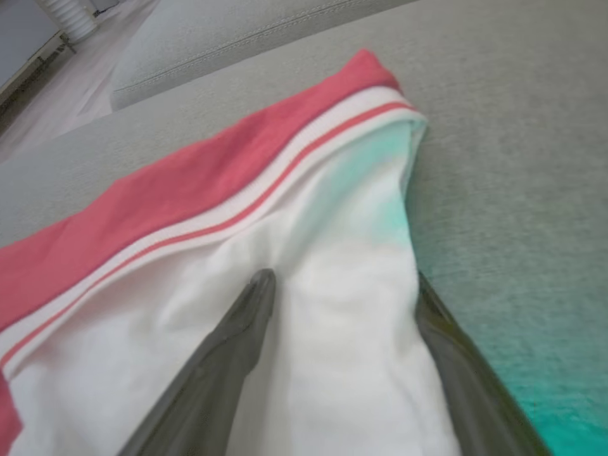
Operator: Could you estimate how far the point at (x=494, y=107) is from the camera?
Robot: about 4.7in
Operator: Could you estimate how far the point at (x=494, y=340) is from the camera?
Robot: about 3.0in
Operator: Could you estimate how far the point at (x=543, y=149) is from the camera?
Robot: about 4.0in
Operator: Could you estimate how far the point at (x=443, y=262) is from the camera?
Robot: about 3.6in
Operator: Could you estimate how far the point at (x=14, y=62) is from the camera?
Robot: about 83.9in
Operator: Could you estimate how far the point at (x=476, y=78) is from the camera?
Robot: about 5.3in
